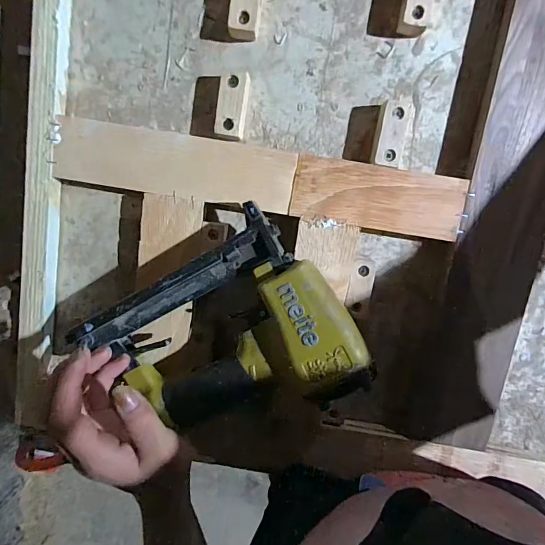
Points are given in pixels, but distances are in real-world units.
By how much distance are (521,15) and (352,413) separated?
1.151ft

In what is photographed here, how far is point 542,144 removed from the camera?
0.317 meters

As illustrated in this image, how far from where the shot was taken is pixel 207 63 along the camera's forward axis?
33.5 centimetres

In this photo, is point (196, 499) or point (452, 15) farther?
point (196, 499)

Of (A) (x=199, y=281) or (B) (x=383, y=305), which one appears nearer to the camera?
(A) (x=199, y=281)

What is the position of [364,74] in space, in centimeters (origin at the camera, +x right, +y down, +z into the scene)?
(7.6, -16.3, 33.1)

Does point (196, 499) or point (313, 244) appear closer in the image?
point (313, 244)

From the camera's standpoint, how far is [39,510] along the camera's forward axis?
1.426m

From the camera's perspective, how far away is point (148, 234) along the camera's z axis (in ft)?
1.122

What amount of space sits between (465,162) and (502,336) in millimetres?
152

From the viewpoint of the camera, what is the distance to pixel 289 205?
33.3 cm

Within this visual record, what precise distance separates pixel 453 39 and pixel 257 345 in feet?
0.959

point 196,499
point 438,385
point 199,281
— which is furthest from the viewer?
point 196,499

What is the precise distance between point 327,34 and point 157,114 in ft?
0.514

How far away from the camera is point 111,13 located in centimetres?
33.4

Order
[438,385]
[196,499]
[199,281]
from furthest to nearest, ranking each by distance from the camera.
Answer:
[196,499]
[438,385]
[199,281]

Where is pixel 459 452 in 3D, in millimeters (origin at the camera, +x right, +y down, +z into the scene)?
(171, 165, 366)

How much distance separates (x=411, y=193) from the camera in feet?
1.080

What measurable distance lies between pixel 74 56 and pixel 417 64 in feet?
0.940

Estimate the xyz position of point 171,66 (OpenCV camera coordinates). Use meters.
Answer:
(-0.085, -0.173, 0.337)

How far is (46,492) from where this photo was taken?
1415 mm

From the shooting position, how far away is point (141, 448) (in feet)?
0.870

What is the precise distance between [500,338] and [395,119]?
20.6 centimetres
